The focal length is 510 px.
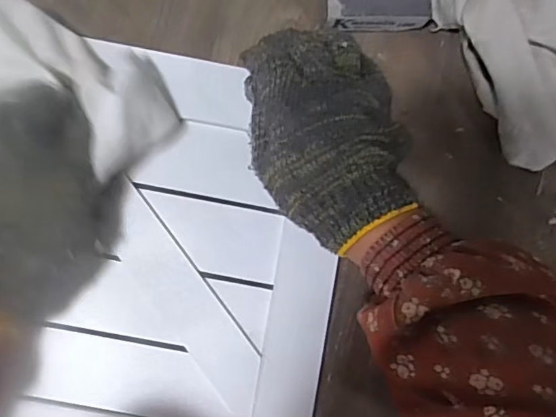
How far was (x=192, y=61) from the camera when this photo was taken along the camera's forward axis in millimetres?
334

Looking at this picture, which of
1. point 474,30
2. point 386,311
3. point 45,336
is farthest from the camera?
point 474,30

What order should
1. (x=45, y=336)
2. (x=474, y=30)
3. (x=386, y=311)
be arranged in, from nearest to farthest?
1. (x=386, y=311)
2. (x=45, y=336)
3. (x=474, y=30)

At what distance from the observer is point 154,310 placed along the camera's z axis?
1.050 ft

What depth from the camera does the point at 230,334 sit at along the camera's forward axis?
32.4cm

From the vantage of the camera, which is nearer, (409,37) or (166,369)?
(166,369)

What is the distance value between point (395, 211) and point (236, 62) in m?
0.148

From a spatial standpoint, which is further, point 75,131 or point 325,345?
point 325,345

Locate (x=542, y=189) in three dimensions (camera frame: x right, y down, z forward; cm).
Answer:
(18.2, -1.3, 38.1)

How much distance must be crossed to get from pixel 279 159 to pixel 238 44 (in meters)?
0.107

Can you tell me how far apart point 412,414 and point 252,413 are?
0.096 m

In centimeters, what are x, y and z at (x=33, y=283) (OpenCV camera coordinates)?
(-13.2, 4.1, 26.2)

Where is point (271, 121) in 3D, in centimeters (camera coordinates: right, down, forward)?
(-0.5, -4.9, 29.5)

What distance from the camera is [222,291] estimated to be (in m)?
0.330

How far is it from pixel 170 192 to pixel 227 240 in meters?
0.049

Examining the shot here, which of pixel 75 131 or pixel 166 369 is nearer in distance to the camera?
pixel 75 131

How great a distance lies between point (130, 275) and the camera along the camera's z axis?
31.9cm

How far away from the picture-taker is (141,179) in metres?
0.326

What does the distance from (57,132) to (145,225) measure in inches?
3.20

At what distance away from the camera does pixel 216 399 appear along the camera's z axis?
1.045 ft

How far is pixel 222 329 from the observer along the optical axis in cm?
32.4

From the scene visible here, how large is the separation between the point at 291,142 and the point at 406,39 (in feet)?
0.467

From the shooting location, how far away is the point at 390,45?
36.9cm
